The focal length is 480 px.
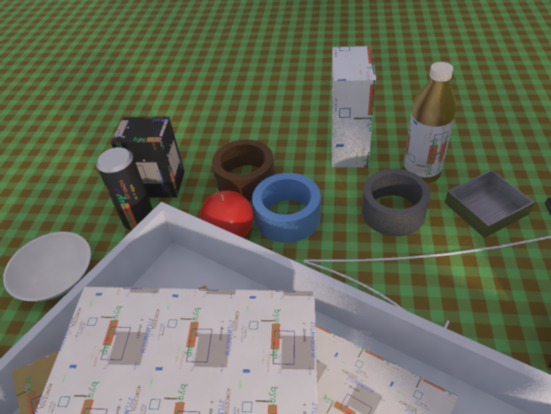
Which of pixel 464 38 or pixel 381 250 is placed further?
pixel 464 38

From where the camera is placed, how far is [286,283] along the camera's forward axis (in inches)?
25.33

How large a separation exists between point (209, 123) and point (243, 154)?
0.154 m

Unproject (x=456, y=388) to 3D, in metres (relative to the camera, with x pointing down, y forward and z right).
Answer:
(0.212, 0.565, 0.211)

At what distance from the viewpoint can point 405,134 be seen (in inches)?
35.21

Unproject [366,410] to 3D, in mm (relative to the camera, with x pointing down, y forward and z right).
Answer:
(207, 495, 93)

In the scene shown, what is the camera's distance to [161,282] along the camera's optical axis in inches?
27.55

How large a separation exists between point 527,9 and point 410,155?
2.291 ft

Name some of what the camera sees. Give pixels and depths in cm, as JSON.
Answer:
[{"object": "can", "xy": [125, 185], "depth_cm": 70.4}, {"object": "bowl", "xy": [47, 266], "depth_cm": 73.4}]

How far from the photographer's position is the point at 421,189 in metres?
0.733

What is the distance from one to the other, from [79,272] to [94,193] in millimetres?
177

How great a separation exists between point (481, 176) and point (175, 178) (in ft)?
1.627

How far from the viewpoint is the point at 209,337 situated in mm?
512

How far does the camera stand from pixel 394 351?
0.602m

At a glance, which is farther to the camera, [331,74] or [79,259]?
[331,74]

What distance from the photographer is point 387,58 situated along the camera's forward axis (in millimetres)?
1080

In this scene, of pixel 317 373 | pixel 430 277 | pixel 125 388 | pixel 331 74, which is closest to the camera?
pixel 125 388

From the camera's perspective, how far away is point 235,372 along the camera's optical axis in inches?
19.06
